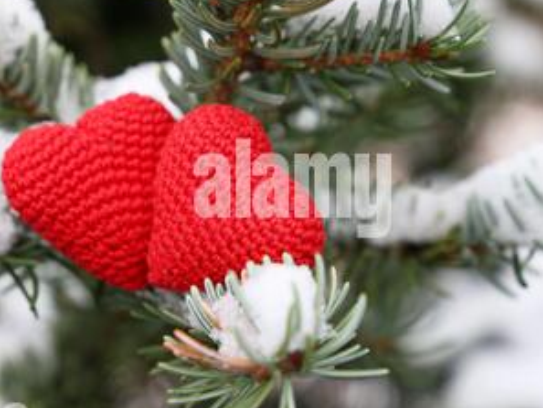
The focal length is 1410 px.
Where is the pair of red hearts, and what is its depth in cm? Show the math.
Position in the image: (149, 196)
Endpoints: (2, 167), (320, 229)
Apparent span = √((320 - 2)² + (229 - 167)²) = 324 px
Real span ≈ 11.3 cm
Distance from the camera = focal length · real span / apparent span = 1410 · 11.3 / 324 = 49.2 cm
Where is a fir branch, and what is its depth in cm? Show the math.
Position in the image: (256, 370)
Endpoints: (170, 390), (362, 319)
Apparent span = √((362 - 170)² + (390 - 319)²) = 205 px
Real span ≈ 6.4 cm
Distance from the camera = focal length · real span / apparent span = 1410 · 6.4 / 205 = 44.0 cm
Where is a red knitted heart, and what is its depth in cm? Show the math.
Position in the image: (92, 185)
Endpoints: (88, 271), (99, 105)
Apparent span = √((99 - 88)² + (271 - 105)²) = 166 px
Real span ≈ 5.8 cm
Distance from the camera = focal length · real span / apparent span = 1410 · 5.8 / 166 = 49.3 cm
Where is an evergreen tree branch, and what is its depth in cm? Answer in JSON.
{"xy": [242, 32], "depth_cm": 48.3}
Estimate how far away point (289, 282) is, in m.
0.435
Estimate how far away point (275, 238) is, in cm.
46.1
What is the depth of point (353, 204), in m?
0.606
